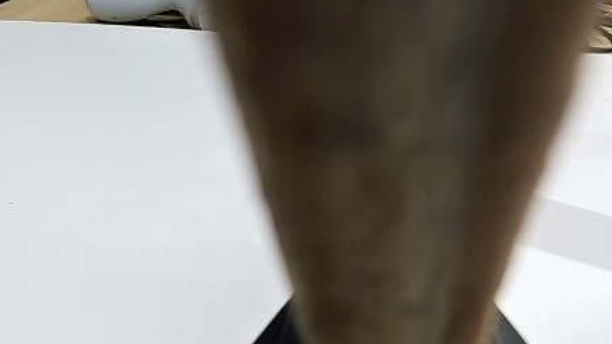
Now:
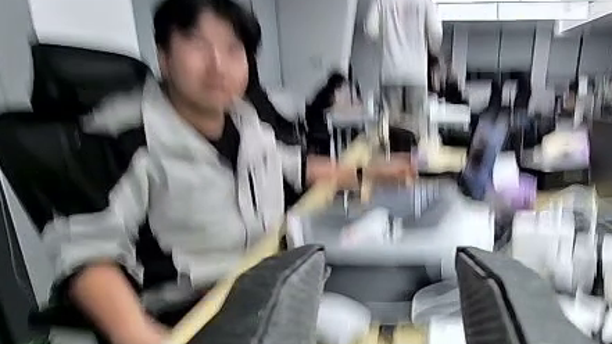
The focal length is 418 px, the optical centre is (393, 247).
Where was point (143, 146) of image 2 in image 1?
out of view
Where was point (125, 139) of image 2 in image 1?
out of view
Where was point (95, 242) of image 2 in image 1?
out of view
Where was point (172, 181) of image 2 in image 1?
out of view
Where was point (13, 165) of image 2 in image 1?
out of view
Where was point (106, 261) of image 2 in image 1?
out of view
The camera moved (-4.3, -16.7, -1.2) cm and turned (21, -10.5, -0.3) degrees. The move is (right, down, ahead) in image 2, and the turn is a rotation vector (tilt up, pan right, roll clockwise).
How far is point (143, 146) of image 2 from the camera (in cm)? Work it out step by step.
Same point in image 1: out of view, so can't triangulate
Estimated depth ≈ 81.3 cm
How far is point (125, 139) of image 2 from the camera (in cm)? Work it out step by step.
Same point in image 1: out of view, so can't triangulate
Estimated depth ≈ 80.6 cm
